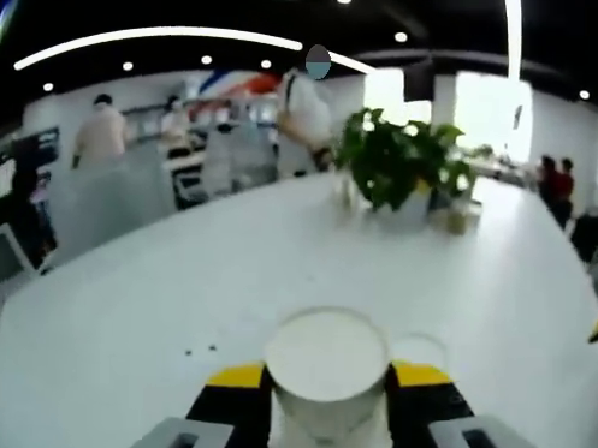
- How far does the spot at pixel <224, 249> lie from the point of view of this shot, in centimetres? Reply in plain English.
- In this image, the depth of the spot at pixel <224, 249> is roughly 54.6 centimetres.
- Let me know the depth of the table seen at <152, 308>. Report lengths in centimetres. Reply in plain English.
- From where the picture was taken, the table seen at <152, 308> is about 36.0 centimetres away.
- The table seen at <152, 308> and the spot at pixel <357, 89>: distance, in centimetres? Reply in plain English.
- The vector from the table seen at <152, 308> to the spot at pixel <357, 89> has a length of 554.3 centimetres.
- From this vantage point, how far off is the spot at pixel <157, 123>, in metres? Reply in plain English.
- The spot at pixel <157, 123> appears at a camera distance of 3.763 metres.
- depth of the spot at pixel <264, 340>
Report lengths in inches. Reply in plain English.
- The range from the camera to the spot at pixel <264, 340> is 11.8 inches.
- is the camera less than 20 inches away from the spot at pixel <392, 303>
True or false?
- true
